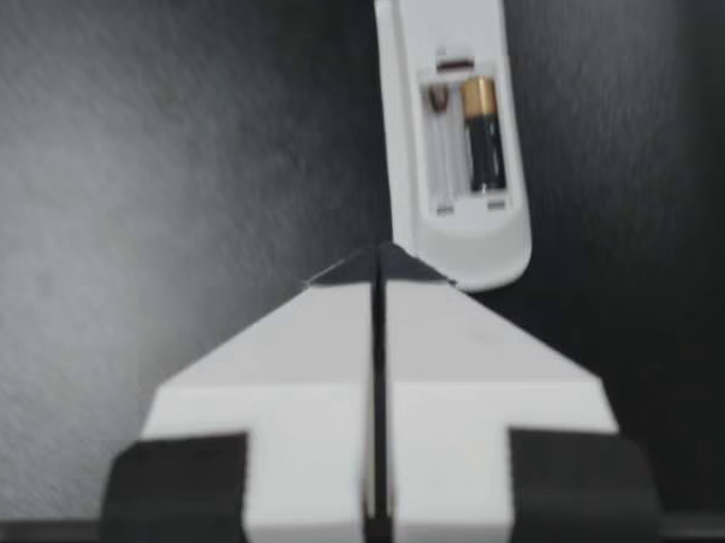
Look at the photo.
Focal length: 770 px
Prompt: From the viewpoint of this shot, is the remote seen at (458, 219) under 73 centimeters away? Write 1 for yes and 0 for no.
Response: 1

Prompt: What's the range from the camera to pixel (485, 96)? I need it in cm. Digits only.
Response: 31.2

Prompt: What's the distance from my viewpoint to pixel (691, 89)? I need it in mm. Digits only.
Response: 329

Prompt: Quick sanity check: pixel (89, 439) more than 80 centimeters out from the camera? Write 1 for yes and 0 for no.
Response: 0

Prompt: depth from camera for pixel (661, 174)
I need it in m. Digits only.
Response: 0.322

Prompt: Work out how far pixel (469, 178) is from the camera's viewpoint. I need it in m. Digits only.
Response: 0.307

